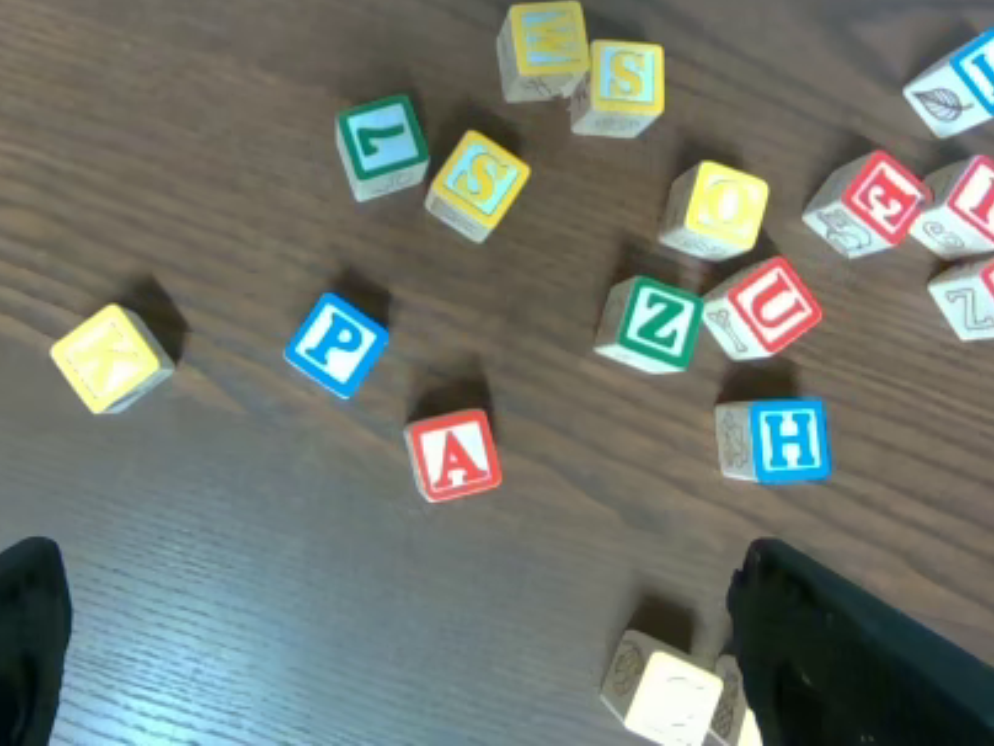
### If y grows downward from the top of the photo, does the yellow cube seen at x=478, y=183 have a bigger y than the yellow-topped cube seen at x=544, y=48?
Yes.

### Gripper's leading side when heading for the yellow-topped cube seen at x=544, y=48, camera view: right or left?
Right.

